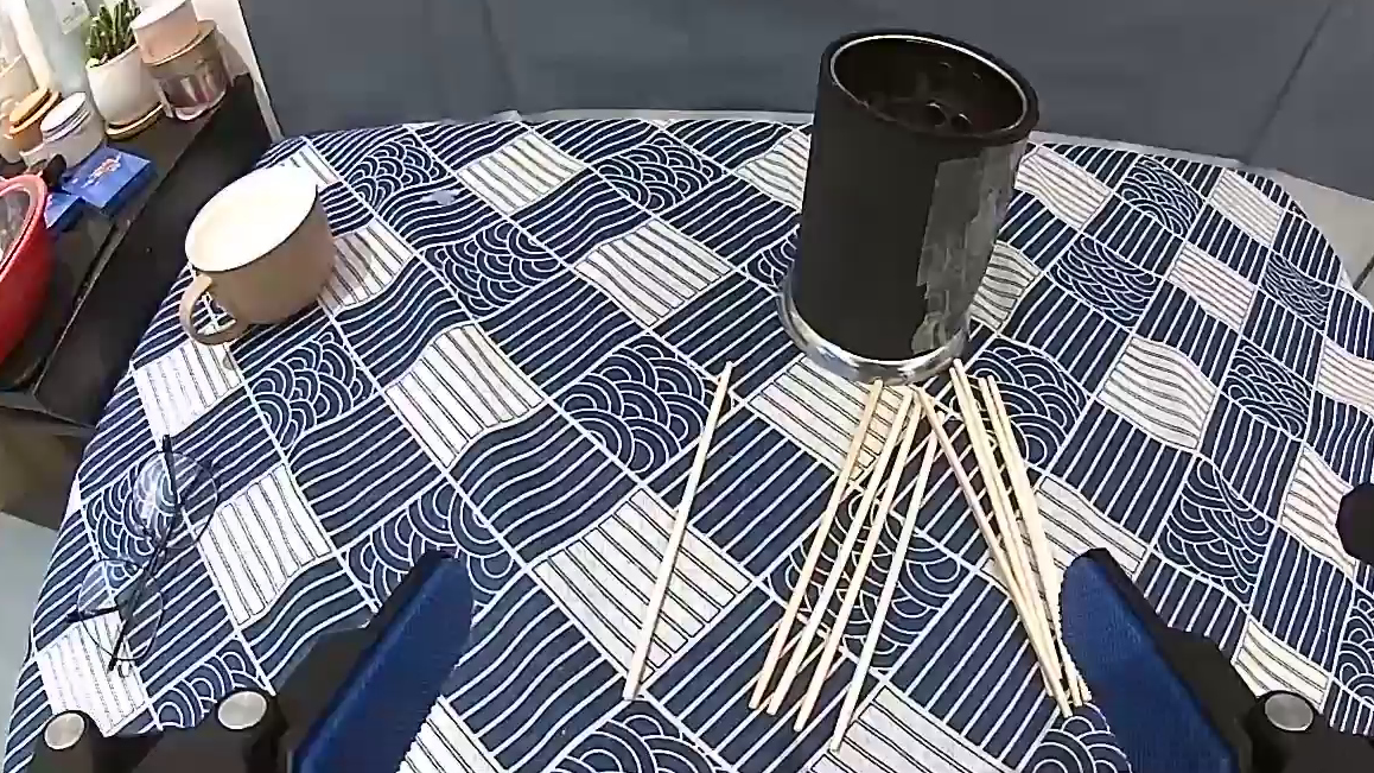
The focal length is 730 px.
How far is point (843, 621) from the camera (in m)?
0.318
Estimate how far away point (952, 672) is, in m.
0.307
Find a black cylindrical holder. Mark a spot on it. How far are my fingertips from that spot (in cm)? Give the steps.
Where the fingertips would meet: pixel (758, 542), depth ≈ 13.1 cm
Black cylindrical holder: pixel (918, 133), depth ≈ 29.9 cm
Ahead = object depth - fingertip depth = 29.9 - 13.1 = 16.8 cm
Right of the fingertips ≈ 6.9 cm
Down from the fingertips ≈ -12.8 cm
Straight-line distance = √(ahead² + right² + down²) = √(16.8² + 6.9² + (-12.8)²) = 22.2 cm
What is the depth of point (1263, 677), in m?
0.297
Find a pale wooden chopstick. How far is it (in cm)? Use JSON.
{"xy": [720, 390], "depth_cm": 39.9}
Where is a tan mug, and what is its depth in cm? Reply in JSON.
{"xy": [260, 245], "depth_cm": 36.9}
